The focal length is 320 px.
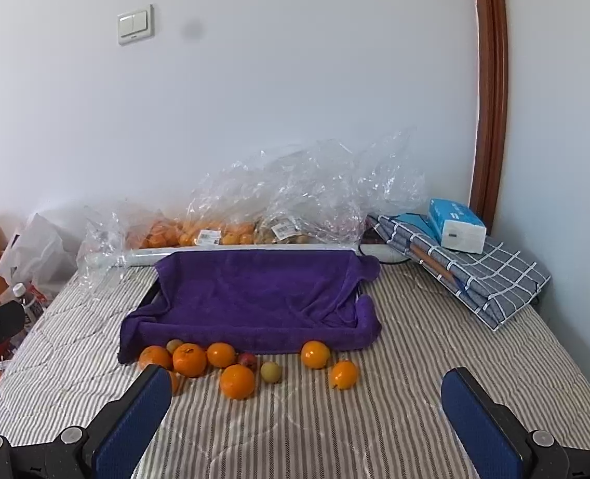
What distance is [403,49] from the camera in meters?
0.586

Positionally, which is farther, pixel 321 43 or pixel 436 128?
pixel 436 128

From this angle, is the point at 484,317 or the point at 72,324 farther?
the point at 72,324

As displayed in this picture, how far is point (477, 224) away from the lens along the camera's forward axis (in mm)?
517

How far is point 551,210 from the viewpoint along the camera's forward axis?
0.475 meters

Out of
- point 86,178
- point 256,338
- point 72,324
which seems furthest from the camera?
point 86,178

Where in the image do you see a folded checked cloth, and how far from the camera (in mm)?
[497, 282], 458 mm

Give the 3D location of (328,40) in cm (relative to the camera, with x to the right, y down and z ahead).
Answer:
(6.6, -42.4, 58.1)

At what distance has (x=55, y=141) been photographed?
62.7 centimetres

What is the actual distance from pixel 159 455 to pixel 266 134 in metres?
0.611

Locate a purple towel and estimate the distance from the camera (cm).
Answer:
(258, 295), 48.9 cm

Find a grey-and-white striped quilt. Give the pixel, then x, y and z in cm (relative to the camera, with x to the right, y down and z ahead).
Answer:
(310, 468), at (1.3, 21.3, 24.4)

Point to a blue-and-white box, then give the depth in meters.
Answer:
(456, 226), 0.525 meters

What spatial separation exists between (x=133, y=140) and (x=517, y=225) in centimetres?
88.9

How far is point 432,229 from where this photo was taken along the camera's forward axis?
24.45 inches

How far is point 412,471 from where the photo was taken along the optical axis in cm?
22.9

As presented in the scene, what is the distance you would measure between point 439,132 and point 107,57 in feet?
2.592

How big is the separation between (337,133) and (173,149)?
36.4cm

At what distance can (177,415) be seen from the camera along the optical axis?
29.7cm

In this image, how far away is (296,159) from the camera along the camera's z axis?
66.0 centimetres

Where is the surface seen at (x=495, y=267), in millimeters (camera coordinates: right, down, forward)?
(364, 42, 501)
